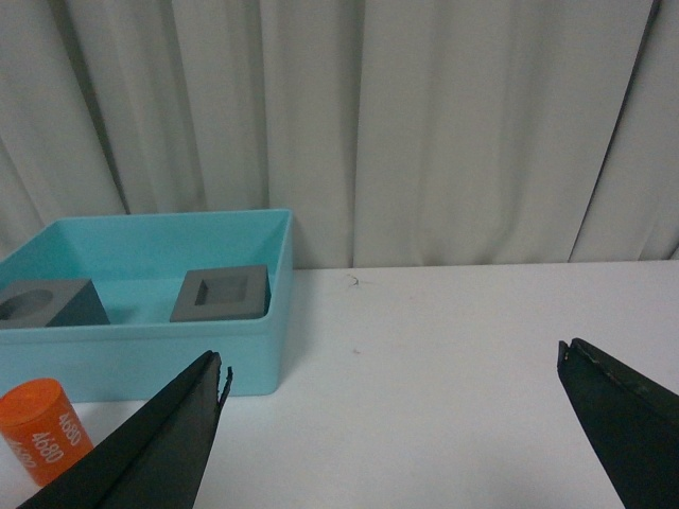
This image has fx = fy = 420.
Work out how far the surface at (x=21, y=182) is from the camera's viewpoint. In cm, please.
55.2 centimeters

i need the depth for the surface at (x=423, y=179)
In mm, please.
547 millimeters

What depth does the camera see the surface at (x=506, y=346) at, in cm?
47.9 centimeters

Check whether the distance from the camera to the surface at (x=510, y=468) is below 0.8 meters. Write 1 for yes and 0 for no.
1

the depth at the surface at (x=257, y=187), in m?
0.555 meters

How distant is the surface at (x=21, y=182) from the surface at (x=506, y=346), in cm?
64.6 centimeters

